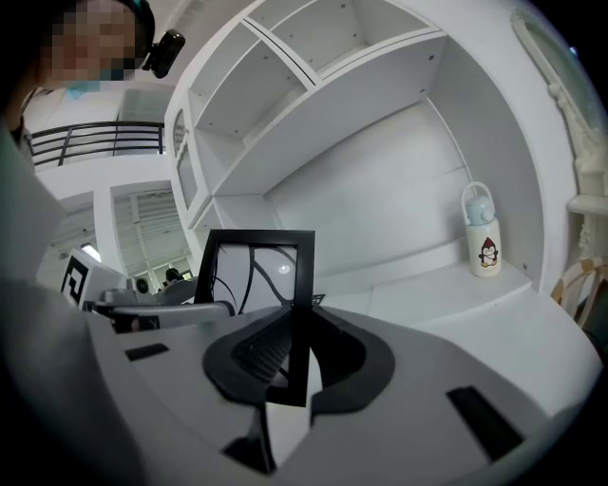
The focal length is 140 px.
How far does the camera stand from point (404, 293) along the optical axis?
333 millimetres

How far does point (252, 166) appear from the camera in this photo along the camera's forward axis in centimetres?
35.2

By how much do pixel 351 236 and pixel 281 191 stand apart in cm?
33.3

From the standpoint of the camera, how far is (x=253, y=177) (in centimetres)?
41.6

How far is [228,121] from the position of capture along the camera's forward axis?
1.433ft

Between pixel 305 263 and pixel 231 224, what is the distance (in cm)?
38.5

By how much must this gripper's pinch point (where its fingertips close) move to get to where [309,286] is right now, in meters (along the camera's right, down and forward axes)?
(0.011, -0.013, 0.013)

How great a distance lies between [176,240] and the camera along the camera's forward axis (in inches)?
138.36

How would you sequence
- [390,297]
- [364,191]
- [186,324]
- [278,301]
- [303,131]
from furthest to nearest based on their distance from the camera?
[364,191] → [390,297] → [303,131] → [278,301] → [186,324]

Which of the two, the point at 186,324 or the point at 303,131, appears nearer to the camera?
the point at 186,324

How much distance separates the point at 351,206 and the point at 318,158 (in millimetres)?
203

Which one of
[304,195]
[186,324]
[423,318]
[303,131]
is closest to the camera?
[186,324]

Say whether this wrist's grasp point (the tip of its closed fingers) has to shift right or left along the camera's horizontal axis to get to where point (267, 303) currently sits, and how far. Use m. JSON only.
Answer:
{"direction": "left", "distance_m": 0.026}

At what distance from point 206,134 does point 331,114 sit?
19.10 inches

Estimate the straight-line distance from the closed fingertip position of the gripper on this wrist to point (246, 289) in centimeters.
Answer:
5.1

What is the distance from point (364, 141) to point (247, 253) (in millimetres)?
474

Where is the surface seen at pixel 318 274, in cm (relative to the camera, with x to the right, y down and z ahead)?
(6.1, 14.9, 59.1)

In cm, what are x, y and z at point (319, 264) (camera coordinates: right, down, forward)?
(6.3, 10.2, 57.8)

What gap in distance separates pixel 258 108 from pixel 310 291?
2.249ft

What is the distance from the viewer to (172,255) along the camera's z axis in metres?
4.17

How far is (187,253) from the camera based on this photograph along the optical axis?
4.97m

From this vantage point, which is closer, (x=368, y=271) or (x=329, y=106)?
(x=329, y=106)

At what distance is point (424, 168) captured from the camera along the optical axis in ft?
1.05

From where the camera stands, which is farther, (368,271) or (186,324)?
(368,271)

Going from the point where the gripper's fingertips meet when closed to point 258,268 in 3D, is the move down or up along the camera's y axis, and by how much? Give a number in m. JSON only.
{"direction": "up", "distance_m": 0.026}

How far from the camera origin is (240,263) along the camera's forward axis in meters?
0.13

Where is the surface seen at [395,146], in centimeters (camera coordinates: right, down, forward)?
(27.4, -27.9, 34.3)
